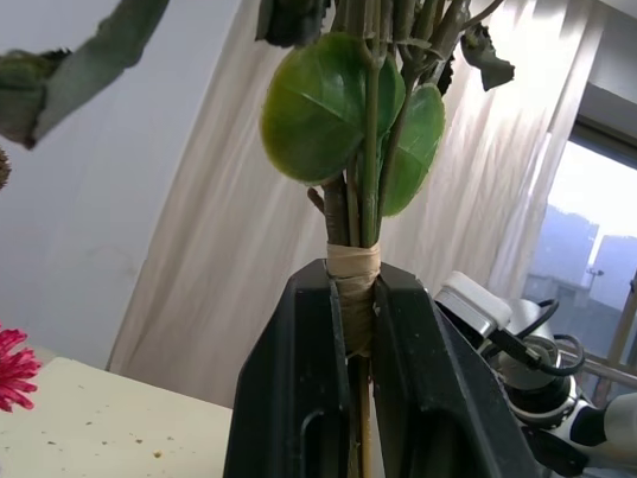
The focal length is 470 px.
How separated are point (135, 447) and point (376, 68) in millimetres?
552

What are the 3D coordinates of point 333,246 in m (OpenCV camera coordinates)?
(0.003, 0.001, 0.090)

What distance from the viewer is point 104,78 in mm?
89

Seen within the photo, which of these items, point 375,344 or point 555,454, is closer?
point 375,344

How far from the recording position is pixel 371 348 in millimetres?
87

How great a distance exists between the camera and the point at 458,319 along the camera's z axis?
0.31 meters

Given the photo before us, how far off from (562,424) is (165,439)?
43.1cm

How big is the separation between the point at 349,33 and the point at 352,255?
0.04 metres

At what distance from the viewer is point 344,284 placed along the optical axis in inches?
3.52

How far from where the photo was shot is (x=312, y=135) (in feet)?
0.27

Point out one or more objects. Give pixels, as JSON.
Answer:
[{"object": "window", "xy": [622, 241]}]

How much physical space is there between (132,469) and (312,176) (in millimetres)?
498

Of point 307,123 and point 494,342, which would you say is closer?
point 307,123

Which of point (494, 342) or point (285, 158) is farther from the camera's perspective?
point (494, 342)

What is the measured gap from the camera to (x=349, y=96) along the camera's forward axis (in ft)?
0.26

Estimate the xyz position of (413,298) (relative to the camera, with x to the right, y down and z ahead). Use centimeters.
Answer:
(1.7, 1.0, 8.3)

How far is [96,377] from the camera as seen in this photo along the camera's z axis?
663 millimetres

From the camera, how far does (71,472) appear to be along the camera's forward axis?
429 mm
